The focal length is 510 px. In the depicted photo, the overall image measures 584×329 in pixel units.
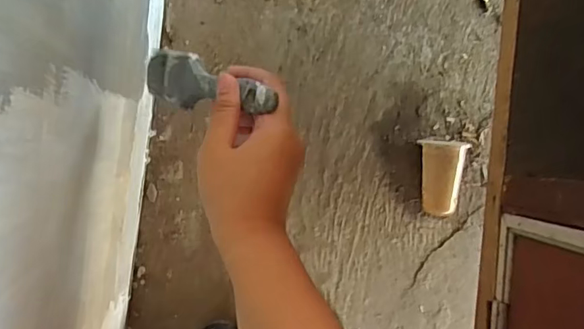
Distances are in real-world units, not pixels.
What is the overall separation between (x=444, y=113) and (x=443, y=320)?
40.6 centimetres

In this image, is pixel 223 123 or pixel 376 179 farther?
pixel 376 179

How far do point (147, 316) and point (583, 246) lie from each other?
736mm

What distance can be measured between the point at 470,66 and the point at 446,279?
1.383ft

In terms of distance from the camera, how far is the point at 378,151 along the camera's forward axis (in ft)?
3.20

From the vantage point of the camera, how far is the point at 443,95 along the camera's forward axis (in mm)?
997

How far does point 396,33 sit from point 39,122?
73.4cm

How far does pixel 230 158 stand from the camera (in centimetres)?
36.8

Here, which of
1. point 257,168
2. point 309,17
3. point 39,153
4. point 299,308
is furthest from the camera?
point 309,17

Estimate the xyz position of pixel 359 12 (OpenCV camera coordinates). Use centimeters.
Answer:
(12.7, -28.8, 97.1)

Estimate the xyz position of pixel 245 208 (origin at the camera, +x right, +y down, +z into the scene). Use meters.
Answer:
(-0.032, 0.031, 0.356)

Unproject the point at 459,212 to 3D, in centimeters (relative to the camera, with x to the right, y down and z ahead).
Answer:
(33.0, 9.6, 100.9)

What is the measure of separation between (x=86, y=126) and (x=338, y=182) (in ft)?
1.75

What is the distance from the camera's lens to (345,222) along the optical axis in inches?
38.23

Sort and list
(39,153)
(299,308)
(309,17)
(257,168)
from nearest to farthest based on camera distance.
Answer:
1. (299,308)
2. (257,168)
3. (39,153)
4. (309,17)

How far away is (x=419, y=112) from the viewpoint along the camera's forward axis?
3.239 feet

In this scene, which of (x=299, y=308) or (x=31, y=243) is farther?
(x=31, y=243)

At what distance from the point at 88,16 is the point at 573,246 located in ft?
1.74

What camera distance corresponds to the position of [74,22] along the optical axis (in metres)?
0.46

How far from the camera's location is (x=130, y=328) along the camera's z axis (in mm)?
935

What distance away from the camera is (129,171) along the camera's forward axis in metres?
0.78

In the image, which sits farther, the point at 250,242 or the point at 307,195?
the point at 307,195

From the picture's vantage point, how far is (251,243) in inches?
13.71
